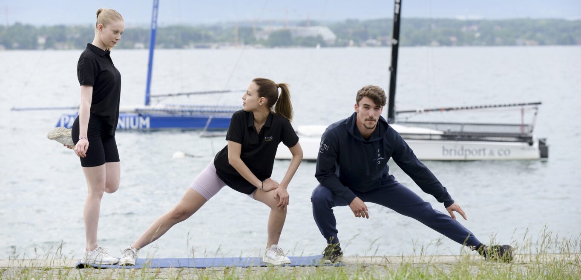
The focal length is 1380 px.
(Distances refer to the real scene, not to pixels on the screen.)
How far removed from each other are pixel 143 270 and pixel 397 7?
1309 inches

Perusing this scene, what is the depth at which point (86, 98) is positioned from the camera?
9.27m

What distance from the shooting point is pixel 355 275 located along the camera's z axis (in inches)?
340

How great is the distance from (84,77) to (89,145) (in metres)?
0.49

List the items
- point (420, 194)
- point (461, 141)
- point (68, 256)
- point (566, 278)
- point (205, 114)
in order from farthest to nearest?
point (205, 114), point (461, 141), point (420, 194), point (68, 256), point (566, 278)

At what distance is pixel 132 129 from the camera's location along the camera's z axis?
62344 mm

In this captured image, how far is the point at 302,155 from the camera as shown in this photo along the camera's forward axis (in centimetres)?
1020

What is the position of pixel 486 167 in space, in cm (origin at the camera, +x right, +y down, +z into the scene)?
(620, 87, 4362)

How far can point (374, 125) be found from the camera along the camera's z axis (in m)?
9.65

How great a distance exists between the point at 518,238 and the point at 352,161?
17.8 meters

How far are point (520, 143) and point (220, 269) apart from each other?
31369 millimetres

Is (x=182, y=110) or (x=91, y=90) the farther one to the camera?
(x=182, y=110)

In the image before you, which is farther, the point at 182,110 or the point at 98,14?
the point at 182,110

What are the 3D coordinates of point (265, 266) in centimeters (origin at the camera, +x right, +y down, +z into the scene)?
(-18, 90, 977)

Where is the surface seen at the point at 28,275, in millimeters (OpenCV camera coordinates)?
(-1683, 866, 8844)

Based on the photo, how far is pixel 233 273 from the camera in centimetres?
873

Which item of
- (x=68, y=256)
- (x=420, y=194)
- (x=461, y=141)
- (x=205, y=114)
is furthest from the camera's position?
(x=205, y=114)

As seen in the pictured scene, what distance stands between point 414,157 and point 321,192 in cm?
80

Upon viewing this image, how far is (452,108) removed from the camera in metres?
39.5

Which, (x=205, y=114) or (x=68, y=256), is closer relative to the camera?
(x=68, y=256)

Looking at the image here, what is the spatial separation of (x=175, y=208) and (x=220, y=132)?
164ft

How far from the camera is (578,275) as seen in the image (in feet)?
29.3

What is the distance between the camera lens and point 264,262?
32.7ft
